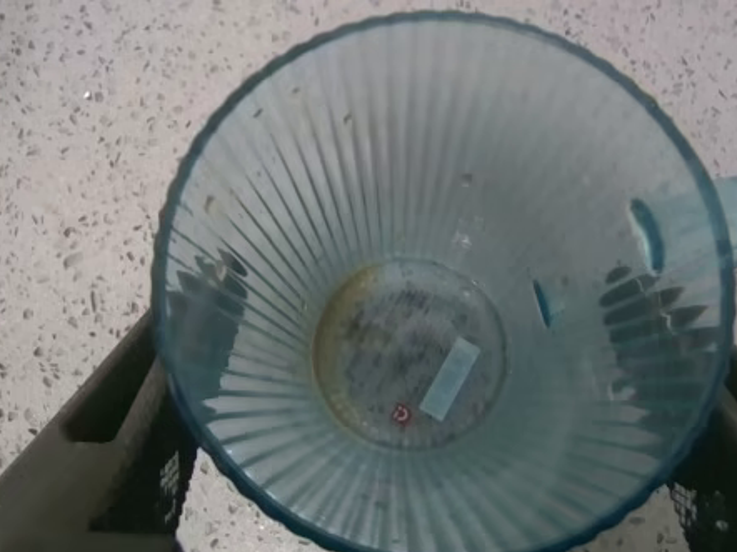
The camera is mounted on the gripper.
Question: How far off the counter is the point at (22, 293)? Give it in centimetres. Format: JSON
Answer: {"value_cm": 0.0}

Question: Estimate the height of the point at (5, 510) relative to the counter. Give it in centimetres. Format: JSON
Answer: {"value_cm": 11.4}

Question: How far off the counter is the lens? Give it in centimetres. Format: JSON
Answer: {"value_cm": 18.4}

